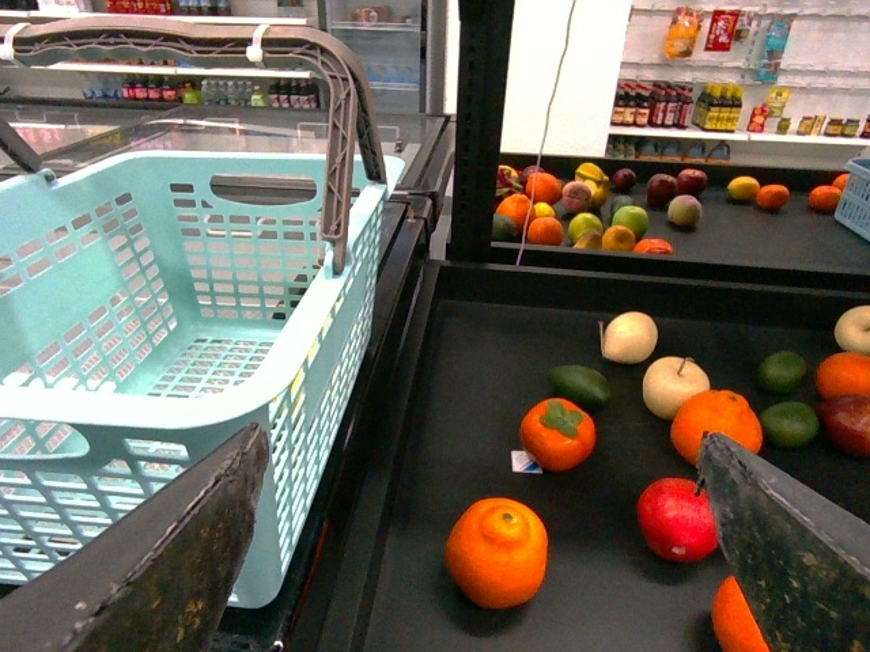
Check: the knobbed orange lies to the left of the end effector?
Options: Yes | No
No

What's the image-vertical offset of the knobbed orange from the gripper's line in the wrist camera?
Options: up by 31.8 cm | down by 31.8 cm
down by 31.8 cm

